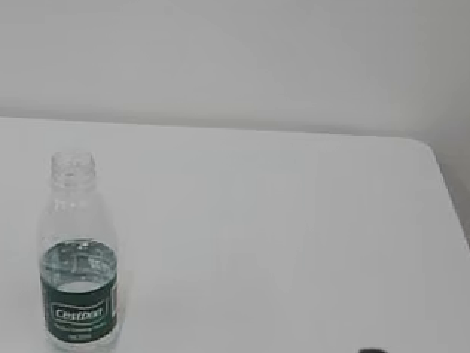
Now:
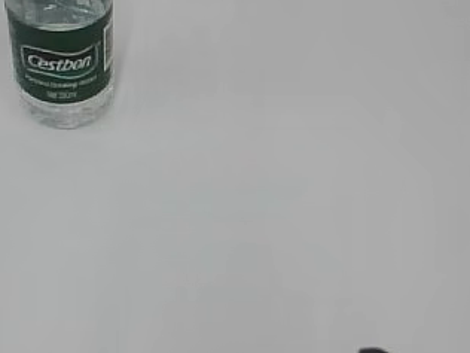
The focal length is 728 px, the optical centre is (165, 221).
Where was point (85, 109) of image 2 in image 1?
[98, 346]
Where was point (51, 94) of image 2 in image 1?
[72, 336]
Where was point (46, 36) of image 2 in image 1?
[69, 296]
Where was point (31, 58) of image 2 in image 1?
[58, 312]
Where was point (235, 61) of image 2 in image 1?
[211, 303]
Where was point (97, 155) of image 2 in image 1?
out of view
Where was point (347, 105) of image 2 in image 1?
[296, 335]
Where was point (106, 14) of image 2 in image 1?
[113, 278]
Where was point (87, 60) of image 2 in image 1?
[99, 311]
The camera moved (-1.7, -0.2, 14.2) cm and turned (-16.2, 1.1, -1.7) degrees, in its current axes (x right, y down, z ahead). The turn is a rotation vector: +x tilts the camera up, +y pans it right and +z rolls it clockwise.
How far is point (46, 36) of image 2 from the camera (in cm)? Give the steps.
In image 1: (69, 296)
Lens distortion: small
With the camera's turn undone = (69, 296) rotated by (16.2, -1.1, 1.7) degrees = (54, 85)
Disparity in y = 85 - 36 = 49 px
Pixels from centre = 85 - 221 = -136 px
Depth = (focal length * move down - pixels from centre * move ahead) / disparity = (728 * (-0.2) - (-136) * 14.2) / 49 = (-145.6 - (-1931.2)) / 49 = 1785.6 / 49 = 36.4 cm
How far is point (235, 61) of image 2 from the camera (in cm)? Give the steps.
In image 1: (211, 303)
Lens distortion: small
With the camera's turn undone = (211, 303) rotated by (16.2, -1.1, 1.7) degrees = (198, 97)
Disparity in x = 198 - 235 = -37 px
Pixels from centre = 198 - 165 = 33 px
Depth = (focal length * move right - pixels from centre * move ahead) / disparity = (728 * (-1.7) - 33 * 14.2) / (-37) = (-1237.6 - 468.6) / (-37) = -1706.2 / (-37) = 46.1 cm
